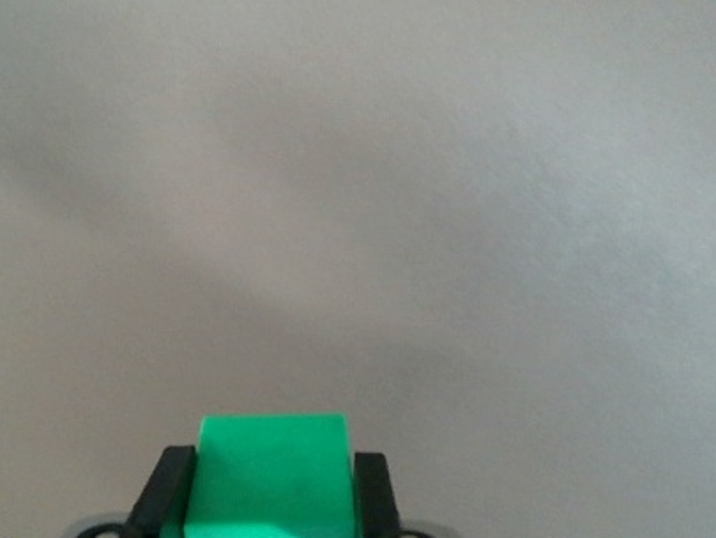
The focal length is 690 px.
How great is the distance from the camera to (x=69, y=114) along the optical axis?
0.879ft

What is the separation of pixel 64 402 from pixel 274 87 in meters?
0.179

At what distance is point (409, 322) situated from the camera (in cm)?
32.0

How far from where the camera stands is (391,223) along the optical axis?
0.299 m

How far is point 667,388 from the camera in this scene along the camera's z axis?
1.146 feet

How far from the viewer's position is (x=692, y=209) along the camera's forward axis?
1.024 feet

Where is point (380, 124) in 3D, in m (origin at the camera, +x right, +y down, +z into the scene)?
(0.009, -0.059, 0.282)

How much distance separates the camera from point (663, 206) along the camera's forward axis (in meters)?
0.310

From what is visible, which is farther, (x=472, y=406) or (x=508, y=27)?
(x=472, y=406)

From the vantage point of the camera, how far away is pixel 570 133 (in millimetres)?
291

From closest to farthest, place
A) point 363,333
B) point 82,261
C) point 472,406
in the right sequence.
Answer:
point 82,261 → point 363,333 → point 472,406

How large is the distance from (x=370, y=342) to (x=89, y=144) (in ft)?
0.497

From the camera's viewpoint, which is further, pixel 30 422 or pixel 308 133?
pixel 30 422

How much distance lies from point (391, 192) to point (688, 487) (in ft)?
0.771

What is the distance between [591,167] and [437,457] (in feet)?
0.525

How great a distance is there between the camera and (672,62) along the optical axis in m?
0.284

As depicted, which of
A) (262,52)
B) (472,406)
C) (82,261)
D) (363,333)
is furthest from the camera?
(472,406)

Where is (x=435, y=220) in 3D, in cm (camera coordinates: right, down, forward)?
(3.3, -2.1, 30.1)

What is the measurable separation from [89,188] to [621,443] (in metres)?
0.287

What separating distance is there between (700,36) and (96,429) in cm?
31.9

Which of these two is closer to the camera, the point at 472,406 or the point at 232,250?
the point at 232,250

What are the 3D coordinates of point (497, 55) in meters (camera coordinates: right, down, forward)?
(0.055, -0.085, 0.275)

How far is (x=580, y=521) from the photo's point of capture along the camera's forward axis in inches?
14.84
